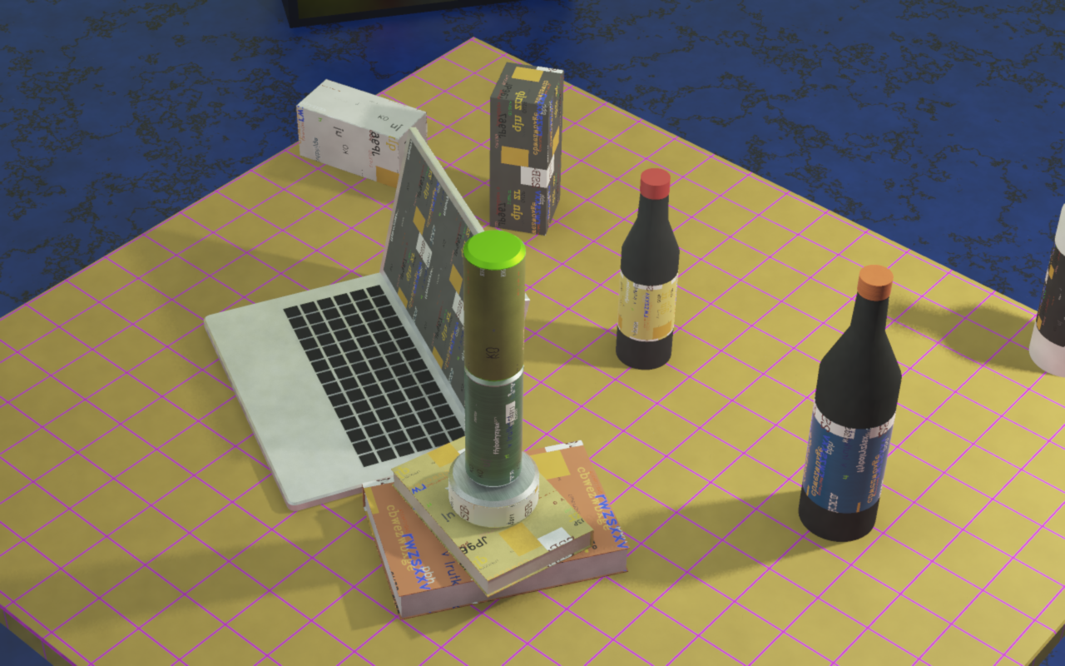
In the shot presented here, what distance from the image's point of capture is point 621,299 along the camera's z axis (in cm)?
206.6

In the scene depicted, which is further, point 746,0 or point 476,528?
point 746,0

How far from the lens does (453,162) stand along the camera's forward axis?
7.819ft

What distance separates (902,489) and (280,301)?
0.696 m

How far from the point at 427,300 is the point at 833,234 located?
506 mm

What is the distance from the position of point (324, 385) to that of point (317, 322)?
0.338 feet

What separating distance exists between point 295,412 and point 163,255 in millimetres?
321

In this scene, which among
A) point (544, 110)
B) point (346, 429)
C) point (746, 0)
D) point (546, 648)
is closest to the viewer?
point (546, 648)

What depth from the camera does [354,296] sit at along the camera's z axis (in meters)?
2.169

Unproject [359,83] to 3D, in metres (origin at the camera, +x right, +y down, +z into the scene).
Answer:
(-0.314, -0.451, 3.588)

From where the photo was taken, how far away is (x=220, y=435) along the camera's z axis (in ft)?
6.619

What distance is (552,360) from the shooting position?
211.4 centimetres

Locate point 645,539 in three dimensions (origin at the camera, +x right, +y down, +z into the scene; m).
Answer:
(0.109, 0.200, 1.917)

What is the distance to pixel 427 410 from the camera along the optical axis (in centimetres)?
203.2

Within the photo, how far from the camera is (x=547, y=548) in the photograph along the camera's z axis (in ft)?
6.006

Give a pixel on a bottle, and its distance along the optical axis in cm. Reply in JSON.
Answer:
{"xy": [648, 279], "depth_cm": 202.4}

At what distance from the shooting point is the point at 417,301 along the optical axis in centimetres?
211.3

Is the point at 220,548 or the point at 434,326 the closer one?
the point at 220,548
